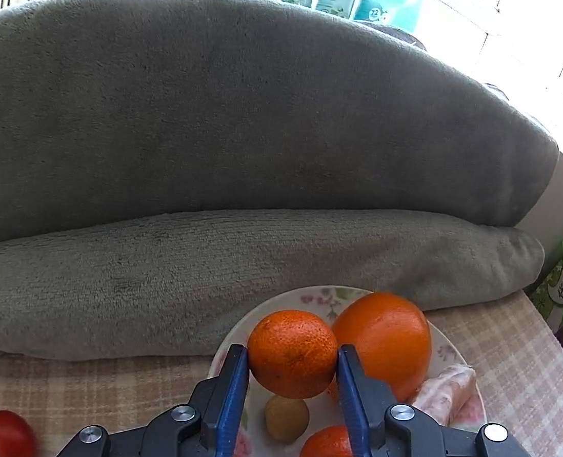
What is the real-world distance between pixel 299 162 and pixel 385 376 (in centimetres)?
12.9

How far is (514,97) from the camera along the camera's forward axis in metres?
1.124

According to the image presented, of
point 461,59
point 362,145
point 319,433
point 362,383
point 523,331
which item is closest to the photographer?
point 362,383

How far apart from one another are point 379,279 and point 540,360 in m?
0.242

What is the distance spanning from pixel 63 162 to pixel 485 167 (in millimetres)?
312

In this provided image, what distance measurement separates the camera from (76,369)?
0.153m

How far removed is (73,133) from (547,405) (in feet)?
1.422

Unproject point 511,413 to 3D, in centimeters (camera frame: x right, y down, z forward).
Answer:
(20.2, 15.3, 18.4)

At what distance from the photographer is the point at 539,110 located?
117.2cm

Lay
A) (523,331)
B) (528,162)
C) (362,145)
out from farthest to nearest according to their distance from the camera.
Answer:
1. (523,331)
2. (528,162)
3. (362,145)

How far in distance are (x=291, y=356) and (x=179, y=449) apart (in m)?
0.052

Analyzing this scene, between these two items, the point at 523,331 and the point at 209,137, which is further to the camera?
the point at 523,331

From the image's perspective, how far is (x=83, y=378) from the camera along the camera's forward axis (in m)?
0.150

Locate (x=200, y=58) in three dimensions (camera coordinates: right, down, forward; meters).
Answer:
(-0.038, -0.081, 0.130)

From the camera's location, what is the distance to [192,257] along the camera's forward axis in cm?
16.5

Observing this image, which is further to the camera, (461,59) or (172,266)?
(461,59)

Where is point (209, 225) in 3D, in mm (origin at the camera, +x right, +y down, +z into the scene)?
(-40, -2, 174)

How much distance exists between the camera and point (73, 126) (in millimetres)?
125

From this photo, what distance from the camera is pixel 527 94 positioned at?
1.118 m

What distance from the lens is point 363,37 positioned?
148 millimetres

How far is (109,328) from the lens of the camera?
143 millimetres

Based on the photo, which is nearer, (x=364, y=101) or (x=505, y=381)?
(x=364, y=101)

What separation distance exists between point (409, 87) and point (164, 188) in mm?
158
